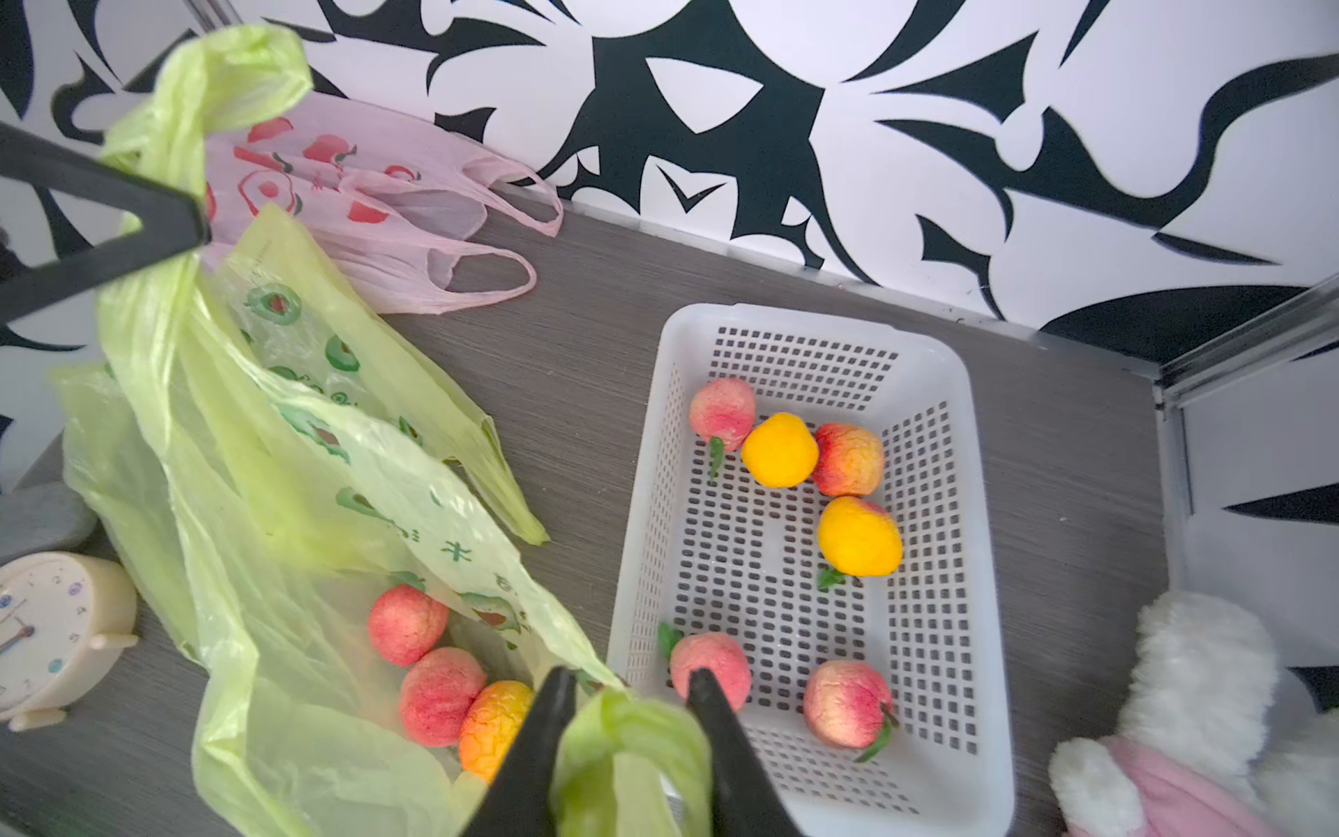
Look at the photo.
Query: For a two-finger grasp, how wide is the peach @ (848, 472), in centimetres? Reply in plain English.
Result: For the peach @ (848, 472), the width is 5.6 centimetres.
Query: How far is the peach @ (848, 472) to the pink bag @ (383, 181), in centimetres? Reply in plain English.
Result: The distance from the peach @ (848, 472) to the pink bag @ (383, 181) is 61.2 centimetres.
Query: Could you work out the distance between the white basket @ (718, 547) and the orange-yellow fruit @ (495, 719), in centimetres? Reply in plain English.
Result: The straight-line distance between the white basket @ (718, 547) and the orange-yellow fruit @ (495, 719) is 23.1 centimetres.
